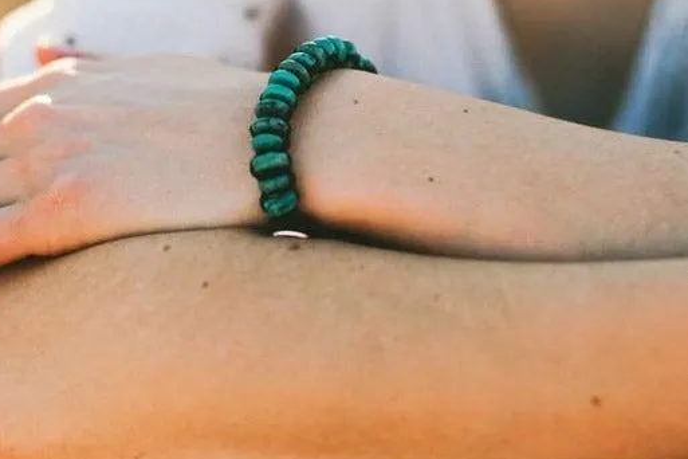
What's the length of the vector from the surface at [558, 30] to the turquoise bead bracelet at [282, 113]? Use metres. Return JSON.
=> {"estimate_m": 0.205}
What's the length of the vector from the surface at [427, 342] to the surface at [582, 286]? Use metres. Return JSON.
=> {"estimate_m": 0.054}
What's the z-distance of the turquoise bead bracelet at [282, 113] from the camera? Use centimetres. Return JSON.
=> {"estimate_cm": 59.0}
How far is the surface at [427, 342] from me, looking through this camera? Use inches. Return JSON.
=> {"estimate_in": 21.3}
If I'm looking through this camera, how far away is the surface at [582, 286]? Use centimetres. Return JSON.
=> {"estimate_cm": 54.7}
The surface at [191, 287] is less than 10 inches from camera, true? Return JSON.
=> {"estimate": false}
